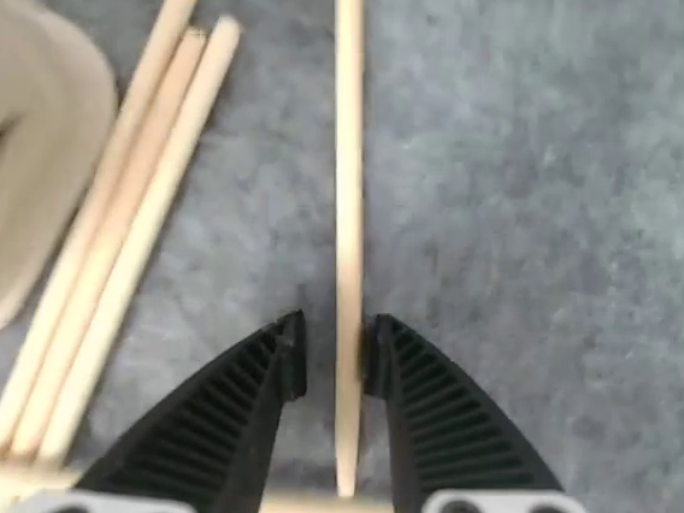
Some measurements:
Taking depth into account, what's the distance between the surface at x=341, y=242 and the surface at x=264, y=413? I'd say 4.0 centimeters.
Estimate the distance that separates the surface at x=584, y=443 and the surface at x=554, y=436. Looks like 0.8 centimeters.
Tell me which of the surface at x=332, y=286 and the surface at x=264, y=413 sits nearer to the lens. The surface at x=264, y=413 is nearer.
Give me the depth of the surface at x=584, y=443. The depth is 12.8 centimeters.
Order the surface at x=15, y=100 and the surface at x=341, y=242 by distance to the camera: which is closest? The surface at x=15, y=100, by the look of it.
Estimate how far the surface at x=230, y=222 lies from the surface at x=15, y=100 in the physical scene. Looks like 4.8 centimeters.
